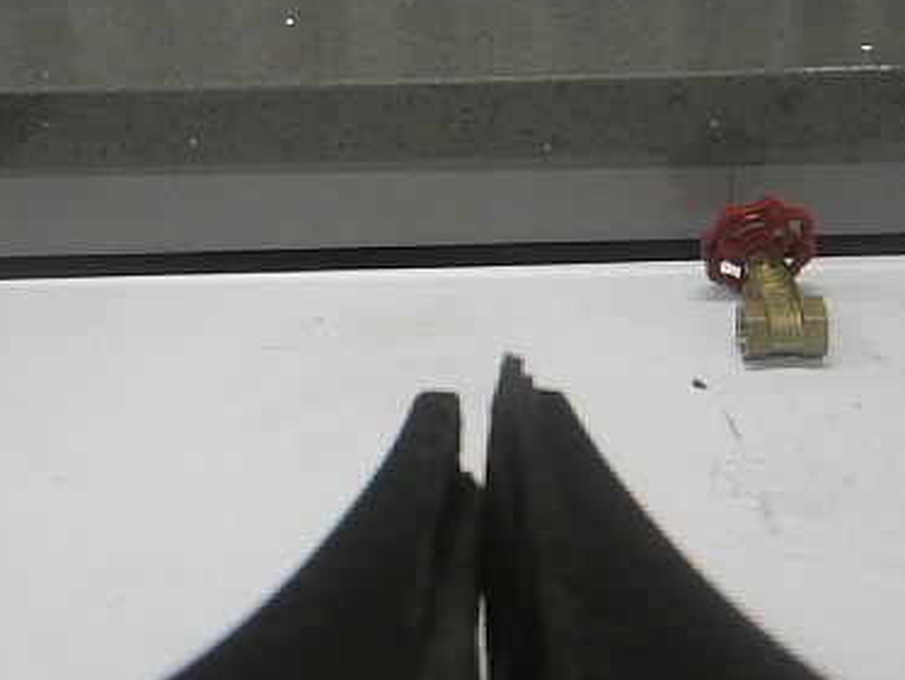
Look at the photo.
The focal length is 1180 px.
What distance is the brass valve near (780, 320) from the camera at in inches? Format: JSON
Answer: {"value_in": 19}
Would you say the brass valve near (780, 320) is wider than 0.6 inches? Format: JSON
Answer: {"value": true}
